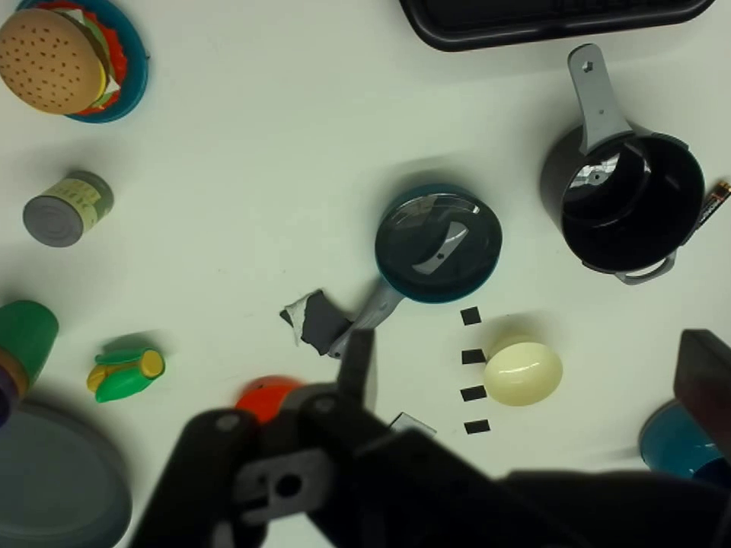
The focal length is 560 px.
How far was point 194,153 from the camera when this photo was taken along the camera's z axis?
1.598ft

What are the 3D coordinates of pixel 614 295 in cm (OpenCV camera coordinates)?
(25.4, 2.2, 55.0)

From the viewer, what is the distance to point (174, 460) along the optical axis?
101mm

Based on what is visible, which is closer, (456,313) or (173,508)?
(173,508)

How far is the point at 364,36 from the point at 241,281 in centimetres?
24.9

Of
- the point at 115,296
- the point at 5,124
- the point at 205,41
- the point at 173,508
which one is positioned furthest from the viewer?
the point at 115,296

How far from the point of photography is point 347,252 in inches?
20.83

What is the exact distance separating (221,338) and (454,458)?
0.510 m

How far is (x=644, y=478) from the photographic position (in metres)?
0.092

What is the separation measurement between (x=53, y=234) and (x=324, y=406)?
419 mm

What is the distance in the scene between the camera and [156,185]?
0.501 meters

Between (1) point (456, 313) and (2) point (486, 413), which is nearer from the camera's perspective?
(1) point (456, 313)

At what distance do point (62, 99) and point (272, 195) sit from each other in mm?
167

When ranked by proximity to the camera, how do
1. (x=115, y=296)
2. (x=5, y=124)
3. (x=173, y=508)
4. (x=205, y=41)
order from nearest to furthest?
(x=173, y=508), (x=205, y=41), (x=5, y=124), (x=115, y=296)

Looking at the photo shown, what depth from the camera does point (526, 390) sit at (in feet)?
1.882

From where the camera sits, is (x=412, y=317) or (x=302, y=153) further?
(x=412, y=317)

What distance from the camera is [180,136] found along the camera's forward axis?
18.94 inches

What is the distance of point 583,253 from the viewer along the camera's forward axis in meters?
0.454

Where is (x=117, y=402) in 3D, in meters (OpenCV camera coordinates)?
(-0.259, 0.135, 0.614)

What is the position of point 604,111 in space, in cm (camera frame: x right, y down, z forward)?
(16.9, -11.5, 38.2)

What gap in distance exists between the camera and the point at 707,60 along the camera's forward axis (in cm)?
44.2

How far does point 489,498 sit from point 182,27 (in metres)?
0.452

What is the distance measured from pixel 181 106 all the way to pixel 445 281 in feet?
0.879
